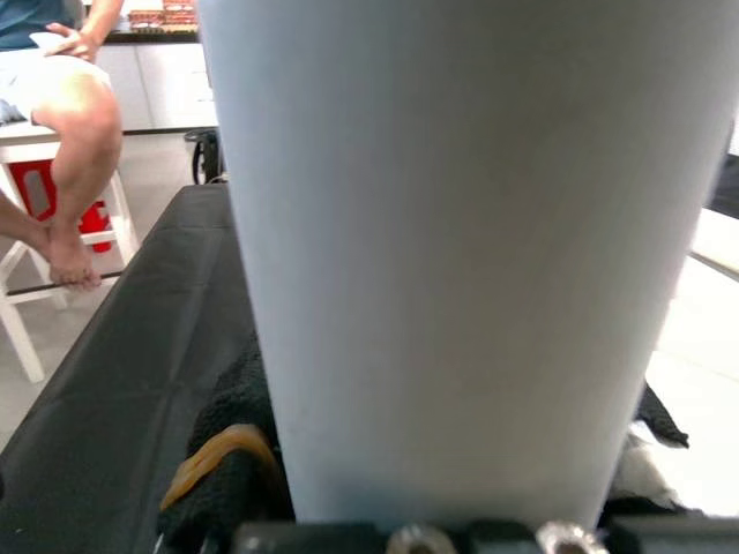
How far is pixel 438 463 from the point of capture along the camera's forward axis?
6.0 centimetres

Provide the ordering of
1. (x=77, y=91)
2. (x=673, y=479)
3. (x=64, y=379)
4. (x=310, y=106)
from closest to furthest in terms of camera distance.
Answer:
(x=310, y=106)
(x=673, y=479)
(x=64, y=379)
(x=77, y=91)

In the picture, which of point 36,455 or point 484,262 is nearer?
point 484,262

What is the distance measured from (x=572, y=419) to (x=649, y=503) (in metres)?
0.022

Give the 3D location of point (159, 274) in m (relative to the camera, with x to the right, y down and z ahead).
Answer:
(-0.183, 0.002, 0.404)

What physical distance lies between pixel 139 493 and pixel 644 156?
0.245 meters

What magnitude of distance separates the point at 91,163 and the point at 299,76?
4.112ft

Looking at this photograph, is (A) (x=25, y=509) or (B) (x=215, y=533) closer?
(B) (x=215, y=533)

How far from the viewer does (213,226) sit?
49.5 centimetres

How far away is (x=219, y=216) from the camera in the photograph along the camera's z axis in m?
0.517

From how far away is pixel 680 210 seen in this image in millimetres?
48

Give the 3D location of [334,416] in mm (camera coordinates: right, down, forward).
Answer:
(-5, 19, 60)

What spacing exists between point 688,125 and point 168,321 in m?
0.349

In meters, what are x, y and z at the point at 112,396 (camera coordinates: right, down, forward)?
(-0.151, 0.073, 0.272)

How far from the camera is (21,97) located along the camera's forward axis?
102.0 centimetres

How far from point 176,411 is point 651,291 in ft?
0.865

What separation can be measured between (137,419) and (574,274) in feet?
0.879

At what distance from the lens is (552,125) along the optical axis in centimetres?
4.1

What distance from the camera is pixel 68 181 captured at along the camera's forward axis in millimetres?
1098

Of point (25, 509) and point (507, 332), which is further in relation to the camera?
point (25, 509)

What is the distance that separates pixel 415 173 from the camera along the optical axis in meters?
0.044

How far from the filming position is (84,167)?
108.5 cm

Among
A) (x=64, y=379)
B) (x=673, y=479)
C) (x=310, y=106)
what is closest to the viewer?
(x=310, y=106)
